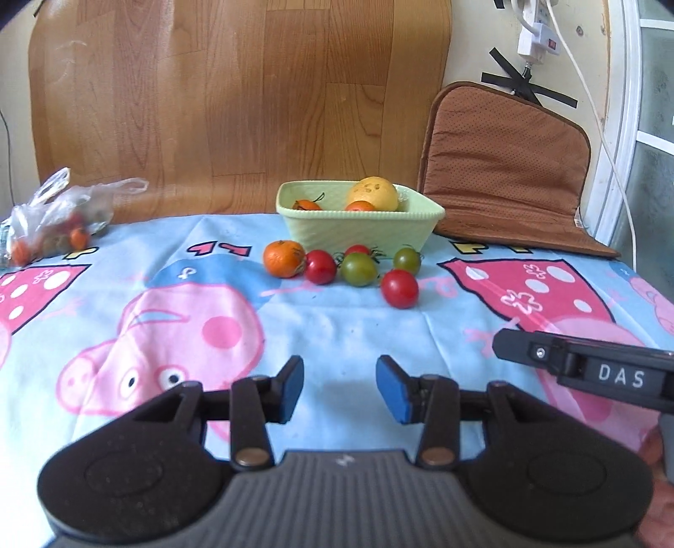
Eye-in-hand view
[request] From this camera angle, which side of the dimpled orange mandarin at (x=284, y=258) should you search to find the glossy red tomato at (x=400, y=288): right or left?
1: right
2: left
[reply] 1
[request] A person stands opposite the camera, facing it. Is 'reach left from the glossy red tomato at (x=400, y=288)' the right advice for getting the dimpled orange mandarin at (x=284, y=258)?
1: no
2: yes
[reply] 1
